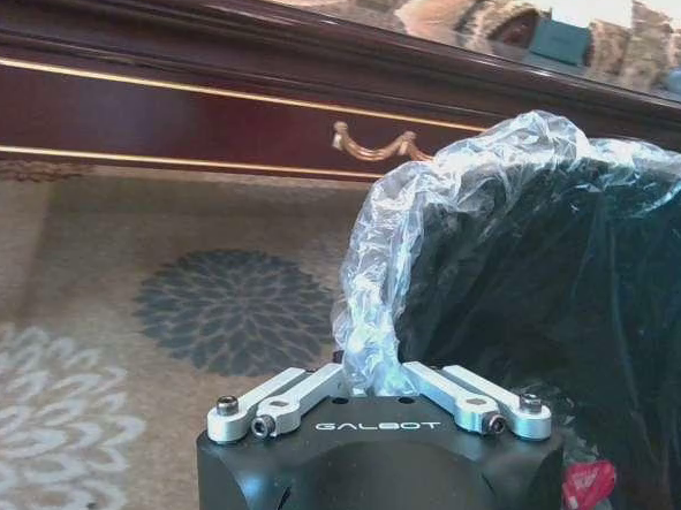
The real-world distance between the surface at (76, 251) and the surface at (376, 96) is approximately sixty-five centimetres.
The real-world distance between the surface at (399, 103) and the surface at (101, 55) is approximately thirty-six centimetres.
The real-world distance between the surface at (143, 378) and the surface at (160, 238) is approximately thirty-nine centimetres.
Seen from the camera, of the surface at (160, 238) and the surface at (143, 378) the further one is the surface at (160, 238).
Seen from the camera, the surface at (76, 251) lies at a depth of eighty-seven centimetres.
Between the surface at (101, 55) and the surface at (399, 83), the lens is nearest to the surface at (101, 55).
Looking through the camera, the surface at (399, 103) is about sixty-two centimetres away.
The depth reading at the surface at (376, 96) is sixty centimetres.
